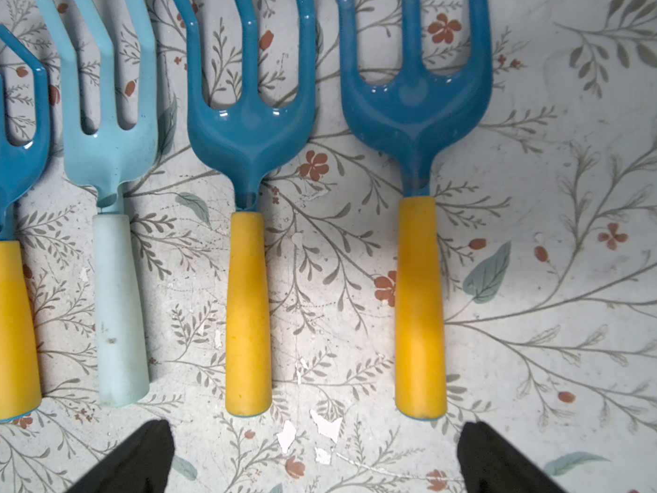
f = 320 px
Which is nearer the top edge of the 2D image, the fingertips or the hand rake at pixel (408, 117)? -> The hand rake at pixel (408, 117).
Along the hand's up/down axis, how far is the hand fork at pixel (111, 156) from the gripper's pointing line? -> Up: 54 mm.
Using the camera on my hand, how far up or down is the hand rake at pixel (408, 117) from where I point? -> Up: 76 mm.
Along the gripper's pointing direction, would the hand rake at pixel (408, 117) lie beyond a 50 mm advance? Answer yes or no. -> Yes.
